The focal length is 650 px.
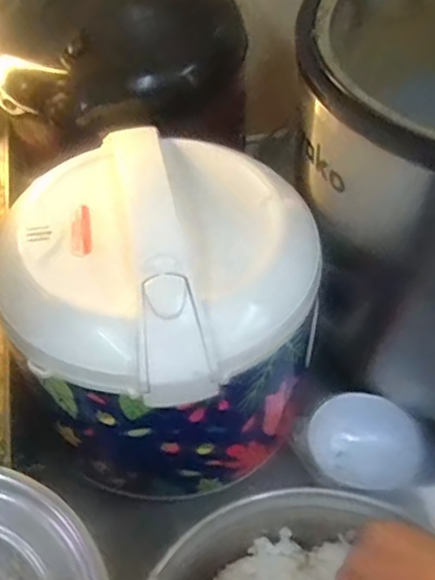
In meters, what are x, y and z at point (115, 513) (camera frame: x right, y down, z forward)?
(-0.090, 0.196, 0.555)

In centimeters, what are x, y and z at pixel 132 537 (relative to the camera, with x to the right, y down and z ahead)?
(-7.6, 21.9, 56.0)

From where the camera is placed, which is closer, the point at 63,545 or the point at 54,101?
the point at 63,545

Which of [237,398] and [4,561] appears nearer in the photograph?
[4,561]

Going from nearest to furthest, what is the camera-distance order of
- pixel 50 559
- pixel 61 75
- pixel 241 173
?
1. pixel 50 559
2. pixel 241 173
3. pixel 61 75

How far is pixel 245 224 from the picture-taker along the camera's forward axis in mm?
476

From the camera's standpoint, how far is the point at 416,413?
0.57m

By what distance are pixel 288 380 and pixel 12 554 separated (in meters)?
0.25

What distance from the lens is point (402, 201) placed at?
432 mm

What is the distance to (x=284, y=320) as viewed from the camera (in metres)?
0.46

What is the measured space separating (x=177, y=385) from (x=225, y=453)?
12.1 cm

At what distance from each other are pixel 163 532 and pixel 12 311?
0.25 m

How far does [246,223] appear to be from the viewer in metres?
0.48

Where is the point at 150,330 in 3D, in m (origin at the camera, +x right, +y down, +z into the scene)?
(-0.043, 0.026, 0.404)

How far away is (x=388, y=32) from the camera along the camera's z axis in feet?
2.15

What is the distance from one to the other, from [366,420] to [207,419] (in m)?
0.18

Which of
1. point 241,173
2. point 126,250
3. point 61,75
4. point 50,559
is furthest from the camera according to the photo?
point 61,75

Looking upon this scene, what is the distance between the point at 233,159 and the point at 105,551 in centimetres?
35.6

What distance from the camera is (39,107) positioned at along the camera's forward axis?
633 mm

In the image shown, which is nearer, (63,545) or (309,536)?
(63,545)

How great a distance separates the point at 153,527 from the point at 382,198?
335 mm

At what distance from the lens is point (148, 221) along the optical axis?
1.505ft

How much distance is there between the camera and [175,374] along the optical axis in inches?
16.11
